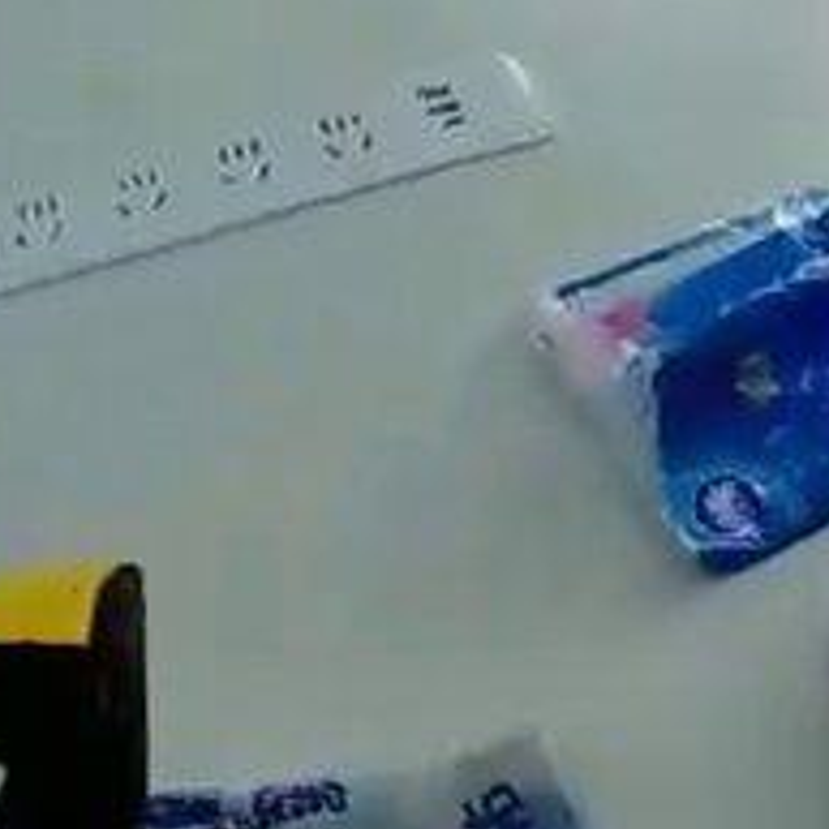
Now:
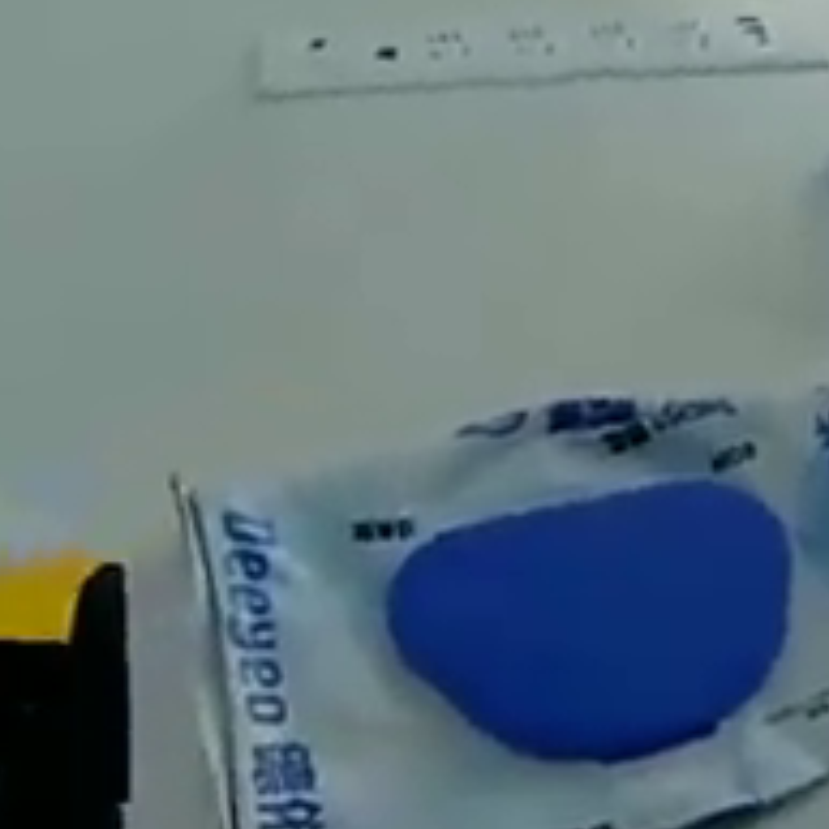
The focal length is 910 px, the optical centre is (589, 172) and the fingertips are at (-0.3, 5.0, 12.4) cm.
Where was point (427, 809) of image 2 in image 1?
out of view
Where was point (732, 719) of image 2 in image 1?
out of view
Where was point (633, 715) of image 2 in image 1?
out of view
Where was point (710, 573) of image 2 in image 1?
out of view
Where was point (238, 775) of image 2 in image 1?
out of view
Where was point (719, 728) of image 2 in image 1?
out of view
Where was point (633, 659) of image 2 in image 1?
out of view
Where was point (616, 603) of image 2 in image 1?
out of view
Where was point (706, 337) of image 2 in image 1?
[350, 632]
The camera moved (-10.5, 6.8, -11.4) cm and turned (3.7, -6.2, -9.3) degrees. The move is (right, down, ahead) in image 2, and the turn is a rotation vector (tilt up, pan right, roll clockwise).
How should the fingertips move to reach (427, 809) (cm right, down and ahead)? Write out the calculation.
Same point in image 1: out of view, so can't triangulate
Depth by eye: about 17.1 cm
Right of the camera: about -3.8 cm
Down from the camera: about 14.8 cm
Offset = (right, down, depth) - fingertips = (-3.8, 14.8, 17.1) - (-0.3, 5.0, 12.4) = (-3.5, 9.8, 4.7) cm
Between the fingers? no
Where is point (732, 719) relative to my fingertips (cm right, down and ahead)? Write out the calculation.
Same point in image 1: out of view, so can't triangulate
Depth by eye: about 19.8 cm
Right of the camera: about 3.6 cm
Down from the camera: about 13.8 cm
Offset = (right, down, depth) - fingertips = (3.6, 13.8, 19.8) - (-0.3, 5.0, 12.4) = (3.9, 8.8, 7.4) cm
Between the fingers? no
